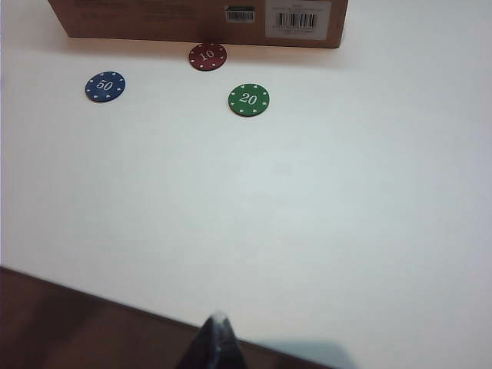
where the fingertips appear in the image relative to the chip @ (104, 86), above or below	below
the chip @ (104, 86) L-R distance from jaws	left: 13.9 centimetres
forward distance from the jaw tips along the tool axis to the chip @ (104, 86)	27.7 centimetres
